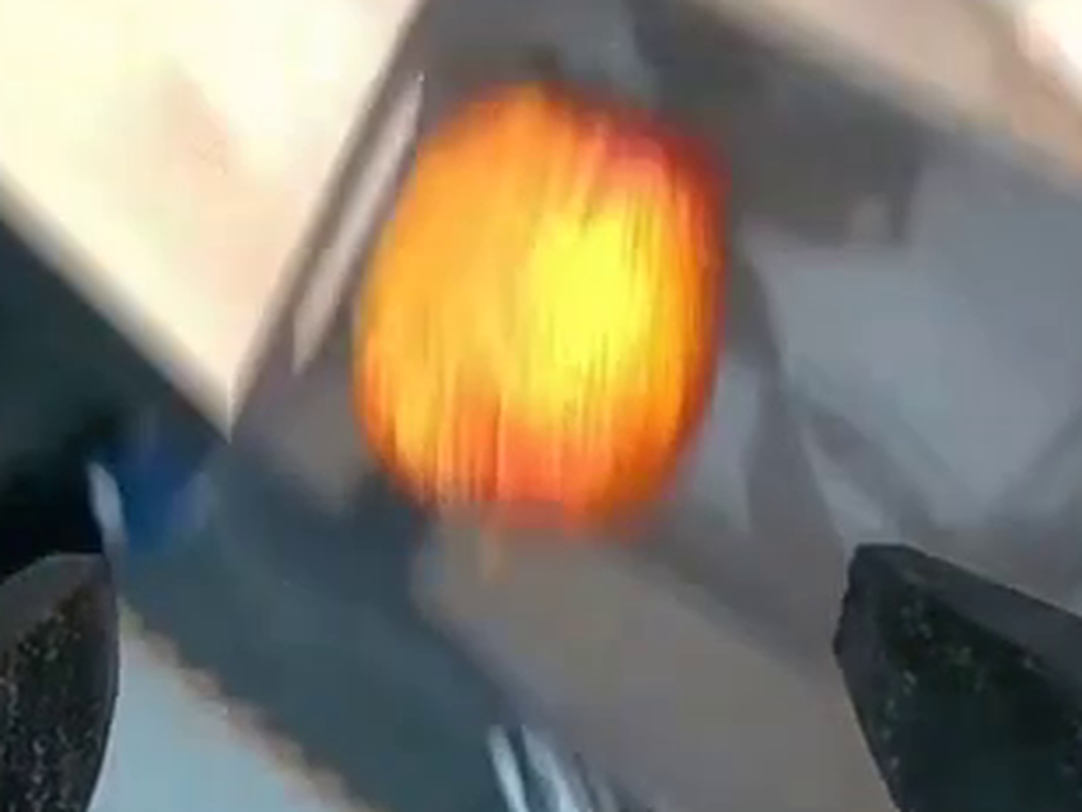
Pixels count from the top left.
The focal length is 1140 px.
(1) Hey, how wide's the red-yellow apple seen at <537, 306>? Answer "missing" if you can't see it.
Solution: Around 7.1 cm.
